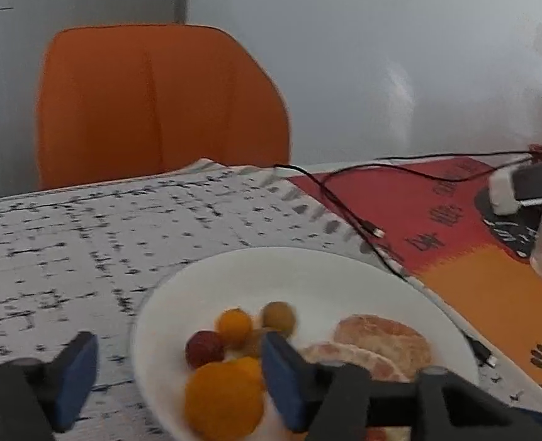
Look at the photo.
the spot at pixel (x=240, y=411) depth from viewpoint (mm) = 218
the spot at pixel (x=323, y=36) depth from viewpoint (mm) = 1140
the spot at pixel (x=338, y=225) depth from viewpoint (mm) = 462
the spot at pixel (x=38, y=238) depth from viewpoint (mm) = 371
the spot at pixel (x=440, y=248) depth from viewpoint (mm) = 491
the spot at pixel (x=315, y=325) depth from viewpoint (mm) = 320
